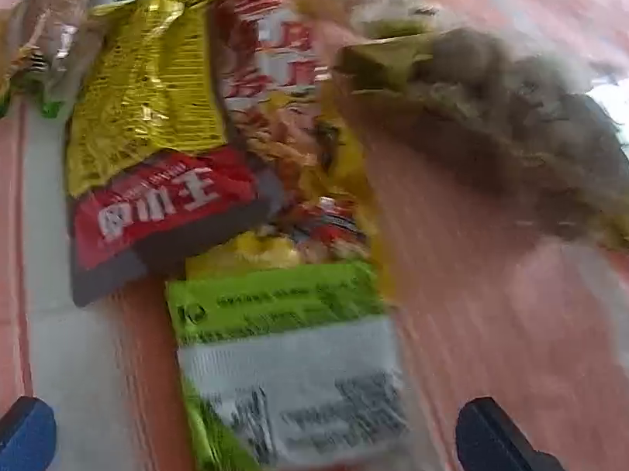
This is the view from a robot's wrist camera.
Determine whether the green packet located at <287, 359> is narrower than 0.042 metres. Reply YES or NO. NO
